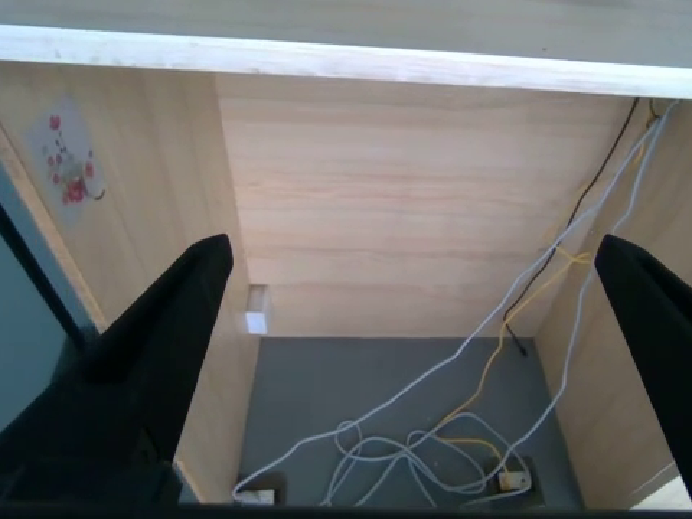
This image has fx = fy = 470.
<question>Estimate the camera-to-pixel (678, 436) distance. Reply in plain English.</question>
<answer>I'd estimate 0.091 m.</answer>
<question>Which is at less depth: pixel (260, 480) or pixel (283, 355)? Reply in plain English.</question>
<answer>I'd say pixel (260, 480).</answer>
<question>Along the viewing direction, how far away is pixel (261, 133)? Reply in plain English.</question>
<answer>It's 0.841 m away.</answer>
